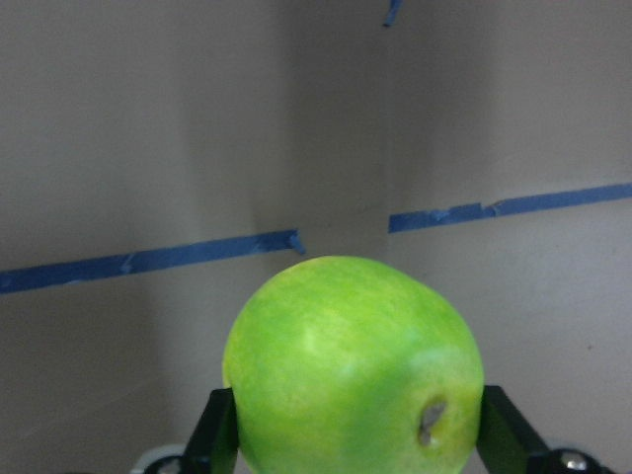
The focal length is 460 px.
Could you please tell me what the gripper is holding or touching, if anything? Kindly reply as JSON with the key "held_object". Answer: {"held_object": "round green fruit-like object"}
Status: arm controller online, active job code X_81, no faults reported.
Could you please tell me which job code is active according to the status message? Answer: The active job code is X_81.
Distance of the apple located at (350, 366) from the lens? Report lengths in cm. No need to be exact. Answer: 13 cm
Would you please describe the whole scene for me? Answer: A shiny, round green object that looks like a fruit is held between dark gripper fingers at the bottom of the view. Behind it is a plain greyish surface marked with strips of blue tape, with a gap between the two longer strips.
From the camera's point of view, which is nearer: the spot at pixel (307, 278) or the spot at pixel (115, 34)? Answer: the spot at pixel (307, 278)
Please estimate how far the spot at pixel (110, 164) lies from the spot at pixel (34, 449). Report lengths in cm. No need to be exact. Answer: 14 cm
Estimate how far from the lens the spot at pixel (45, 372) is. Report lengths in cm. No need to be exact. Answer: 21 cm
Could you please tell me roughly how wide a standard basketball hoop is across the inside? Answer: A standard basketball hoop is about 46 centimetres (18 inches) across the inside.
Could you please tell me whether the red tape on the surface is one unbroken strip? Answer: The tape is blue, and it has a gap.
